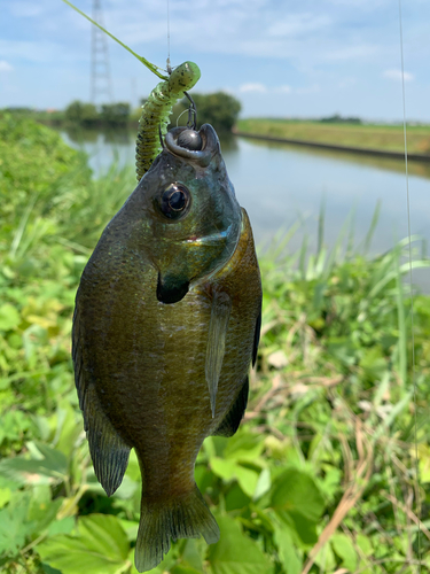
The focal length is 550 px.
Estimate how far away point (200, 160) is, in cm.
20.7
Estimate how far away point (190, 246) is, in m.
0.211
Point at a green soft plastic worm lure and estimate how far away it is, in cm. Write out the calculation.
Location: (161, 114)
Edges: (138, 180), (186, 62)
Span in the image = √((186 - 138)² + (180 - 62)²) = 127 px
Real span ≈ 4.6 cm
Distance = focal length × real span / span in the image = 550 × 4.6 / 127 = 19.9 cm
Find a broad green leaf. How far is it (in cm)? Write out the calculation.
Location: (298, 503)
Edges: (286, 471), (313, 543)
Span in the image = √((313 - 286)² + (543 - 471)²) = 77 px
Real span ≈ 6.0 cm
Distance = focal length × real span / span in the image = 550 × 6.0 / 77 = 42.9 cm
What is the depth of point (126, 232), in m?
0.206
